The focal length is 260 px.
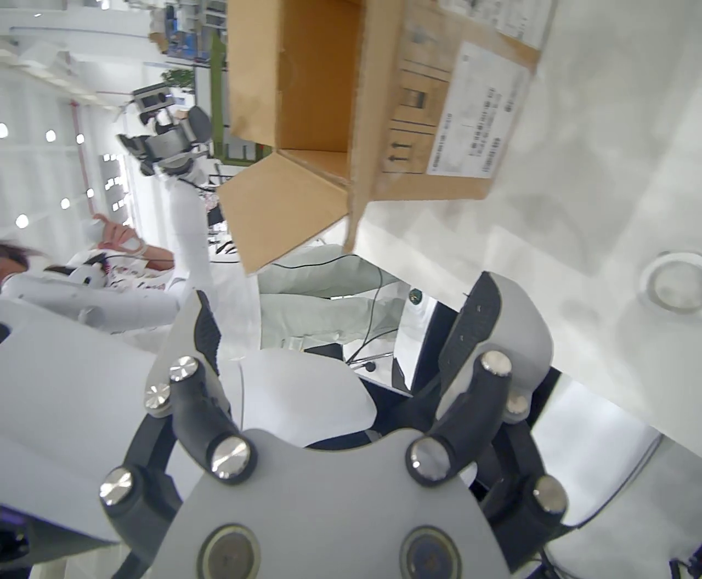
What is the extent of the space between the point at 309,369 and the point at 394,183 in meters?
0.315

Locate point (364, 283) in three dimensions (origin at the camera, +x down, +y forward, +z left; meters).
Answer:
(0.026, 1.028, -0.091)

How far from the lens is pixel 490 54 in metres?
0.199

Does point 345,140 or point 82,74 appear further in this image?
point 82,74

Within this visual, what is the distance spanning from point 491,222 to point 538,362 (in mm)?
257

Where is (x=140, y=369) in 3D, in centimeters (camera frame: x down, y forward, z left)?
(11.3, 31.0, 24.4)

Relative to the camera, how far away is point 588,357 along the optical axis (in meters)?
0.218

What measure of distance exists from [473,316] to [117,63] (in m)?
6.903

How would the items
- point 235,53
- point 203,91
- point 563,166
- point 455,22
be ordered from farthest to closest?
1. point 203,91
2. point 235,53
3. point 563,166
4. point 455,22

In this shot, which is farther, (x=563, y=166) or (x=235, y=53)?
(x=235, y=53)

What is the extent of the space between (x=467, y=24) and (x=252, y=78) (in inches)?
14.58

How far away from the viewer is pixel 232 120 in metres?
0.482

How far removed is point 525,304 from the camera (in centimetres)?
8.3

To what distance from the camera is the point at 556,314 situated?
0.788 ft

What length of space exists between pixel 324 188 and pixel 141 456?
267 mm

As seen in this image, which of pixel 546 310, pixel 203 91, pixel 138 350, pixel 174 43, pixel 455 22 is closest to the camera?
pixel 455 22

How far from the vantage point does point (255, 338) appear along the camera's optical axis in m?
0.806

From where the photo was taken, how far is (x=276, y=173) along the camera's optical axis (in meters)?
0.376

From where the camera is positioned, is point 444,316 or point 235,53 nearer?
point 235,53

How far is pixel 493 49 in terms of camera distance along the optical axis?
0.649 ft

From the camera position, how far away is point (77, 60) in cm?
407.2

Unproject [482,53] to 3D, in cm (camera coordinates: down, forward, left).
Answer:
(-18.0, 19.6, -11.5)

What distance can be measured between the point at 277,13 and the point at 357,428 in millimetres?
597
